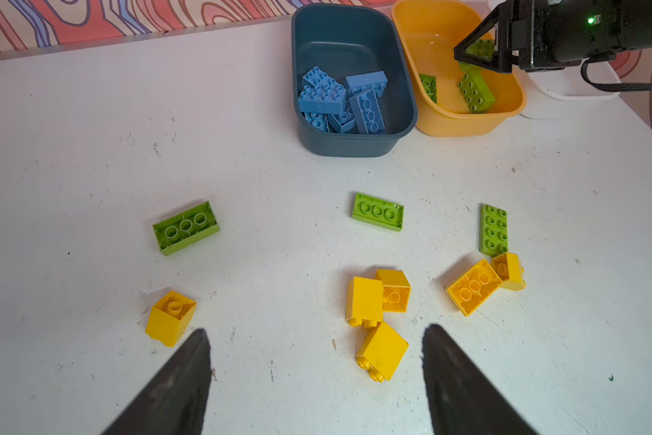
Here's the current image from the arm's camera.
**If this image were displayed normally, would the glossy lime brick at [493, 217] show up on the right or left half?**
right

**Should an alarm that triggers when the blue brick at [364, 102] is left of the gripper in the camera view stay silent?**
yes

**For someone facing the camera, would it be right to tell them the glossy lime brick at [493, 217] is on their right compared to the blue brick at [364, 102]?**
no

